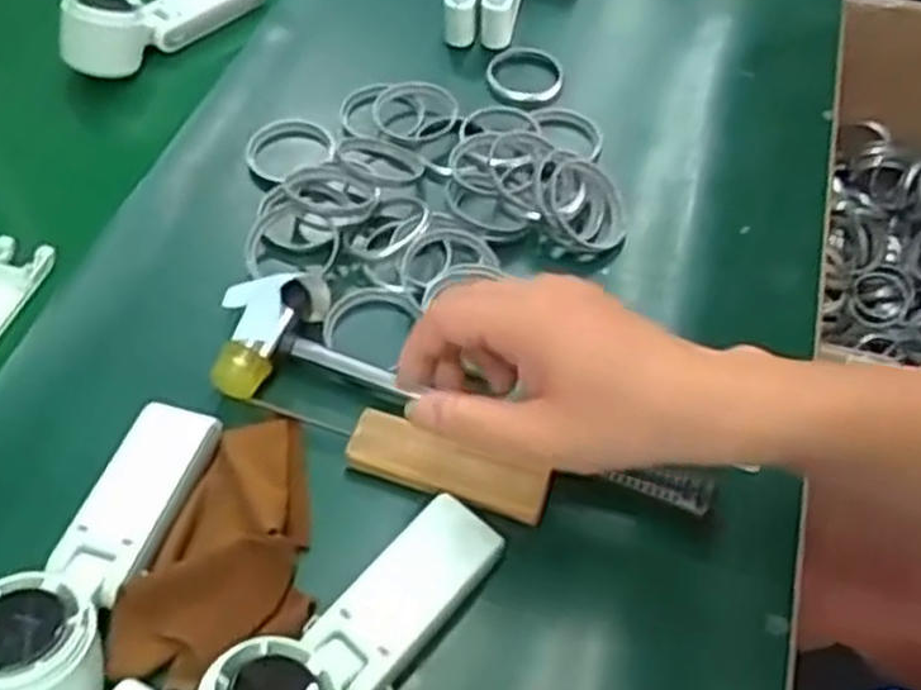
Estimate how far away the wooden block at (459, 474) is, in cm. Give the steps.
Opposite edges: (350, 435), (546, 498)
Actual size ≈ 10.7 cm
Apparent size = √((546 − 350)² + (498 − 435)²) = 206 px
Focal length ≈ 910 px
Distance = focal length × actual size ÷ apparent size = 910 × 10.7 ÷ 206 = 47.3 cm
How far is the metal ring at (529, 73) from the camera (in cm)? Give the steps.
Opposite edges: (485, 77), (563, 77)
Actual size ≈ 5.8 cm
Apparent size = 563 − 485 = 78 px
Distance = focal length × actual size ÷ apparent size = 910 × 5.8 ÷ 78 = 67.7 cm
